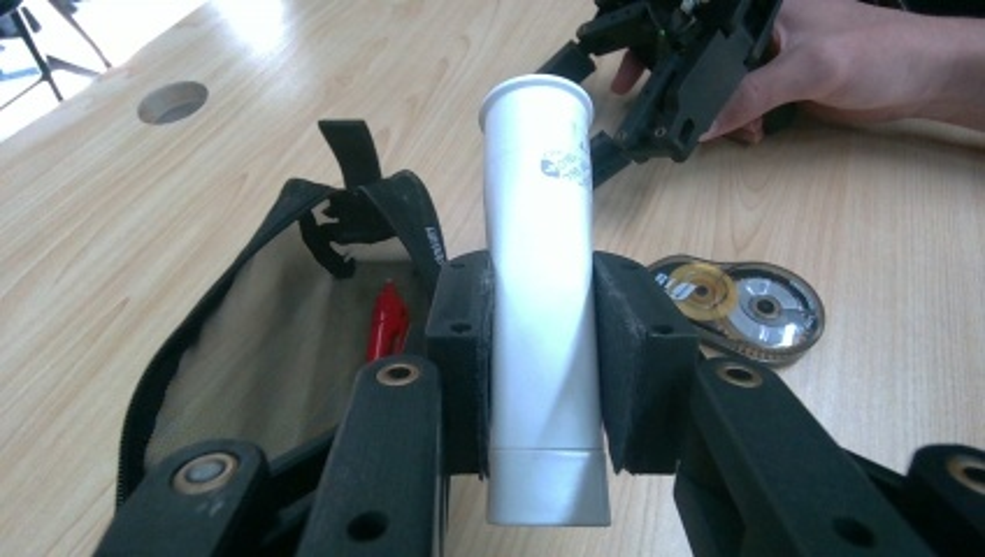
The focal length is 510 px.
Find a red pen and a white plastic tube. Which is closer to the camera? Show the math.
Red pen: at (386, 323), depth ≈ 23.1 cm
White plastic tube: at (540, 288), depth ≈ 9.4 cm
Depths: 9.4 < 23.1
Closer to the camera: white plastic tube
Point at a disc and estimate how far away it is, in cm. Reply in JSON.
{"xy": [744, 307], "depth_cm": 22.2}
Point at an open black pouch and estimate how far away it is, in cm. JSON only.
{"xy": [268, 337], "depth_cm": 24.4}
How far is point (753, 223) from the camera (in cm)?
26.5
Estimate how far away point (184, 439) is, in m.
0.22
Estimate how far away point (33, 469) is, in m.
0.21
